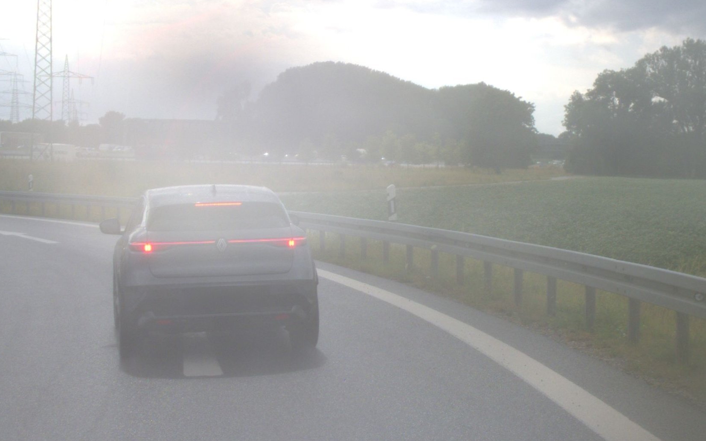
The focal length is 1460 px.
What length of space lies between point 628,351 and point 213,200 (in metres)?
3.81

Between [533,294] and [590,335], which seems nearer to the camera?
[590,335]

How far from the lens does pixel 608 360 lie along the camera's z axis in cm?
1223

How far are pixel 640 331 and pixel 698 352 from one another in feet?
5.52

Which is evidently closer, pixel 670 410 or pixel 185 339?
pixel 670 410

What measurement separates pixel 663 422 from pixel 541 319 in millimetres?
6488

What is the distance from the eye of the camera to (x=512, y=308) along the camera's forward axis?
16.6 meters

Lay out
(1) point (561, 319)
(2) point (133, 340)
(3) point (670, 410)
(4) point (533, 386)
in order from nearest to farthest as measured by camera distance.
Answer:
(3) point (670, 410)
(4) point (533, 386)
(2) point (133, 340)
(1) point (561, 319)

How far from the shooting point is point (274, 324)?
11.9 metres

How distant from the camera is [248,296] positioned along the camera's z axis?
1187 cm

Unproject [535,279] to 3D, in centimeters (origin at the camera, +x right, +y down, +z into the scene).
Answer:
(209, 67, 1680)

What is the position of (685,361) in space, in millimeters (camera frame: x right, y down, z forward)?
(2627, 1109, 11541)

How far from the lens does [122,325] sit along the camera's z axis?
1172cm

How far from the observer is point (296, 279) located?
1195 cm

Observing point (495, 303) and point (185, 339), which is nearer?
point (185, 339)

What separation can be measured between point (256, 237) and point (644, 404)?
12.1 feet

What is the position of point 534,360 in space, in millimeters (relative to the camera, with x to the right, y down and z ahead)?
(1501, 1148, 12111)

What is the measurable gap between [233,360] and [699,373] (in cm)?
367

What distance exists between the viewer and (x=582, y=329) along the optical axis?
13995 mm

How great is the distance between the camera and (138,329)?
11741mm

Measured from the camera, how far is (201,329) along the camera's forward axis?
11799 millimetres

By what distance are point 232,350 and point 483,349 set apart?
2338 mm

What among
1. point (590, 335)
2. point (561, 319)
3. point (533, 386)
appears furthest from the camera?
point (561, 319)
